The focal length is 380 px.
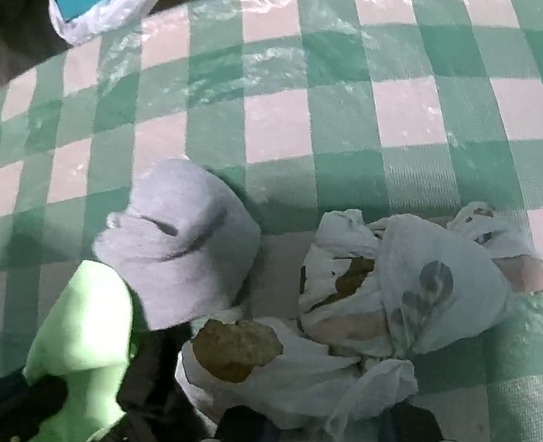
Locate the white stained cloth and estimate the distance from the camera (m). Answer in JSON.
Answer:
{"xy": [394, 304], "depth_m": 0.101}

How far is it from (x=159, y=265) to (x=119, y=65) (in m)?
0.144

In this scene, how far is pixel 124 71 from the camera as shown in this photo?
19.9 cm

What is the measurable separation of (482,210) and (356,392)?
3.53 inches

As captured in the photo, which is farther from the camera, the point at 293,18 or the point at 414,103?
the point at 293,18

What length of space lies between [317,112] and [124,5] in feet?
1.034

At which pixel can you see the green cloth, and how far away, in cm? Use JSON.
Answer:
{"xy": [86, 316], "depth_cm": 12.4}

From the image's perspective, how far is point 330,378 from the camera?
0.084m

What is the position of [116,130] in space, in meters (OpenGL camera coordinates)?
(-0.085, 0.051, -0.193)

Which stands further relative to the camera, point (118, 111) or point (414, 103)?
point (118, 111)

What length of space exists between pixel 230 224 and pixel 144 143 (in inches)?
3.38

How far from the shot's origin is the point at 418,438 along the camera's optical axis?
7.2 centimetres

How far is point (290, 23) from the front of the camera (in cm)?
18.2

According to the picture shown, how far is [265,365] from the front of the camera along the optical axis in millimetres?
83

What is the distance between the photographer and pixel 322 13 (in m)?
0.178

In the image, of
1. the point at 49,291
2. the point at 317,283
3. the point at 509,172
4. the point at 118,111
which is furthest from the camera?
the point at 118,111

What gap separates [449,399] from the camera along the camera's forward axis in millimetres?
119

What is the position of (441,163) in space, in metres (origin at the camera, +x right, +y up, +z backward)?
(0.071, 0.027, -0.150)

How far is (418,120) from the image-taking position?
0.519 feet
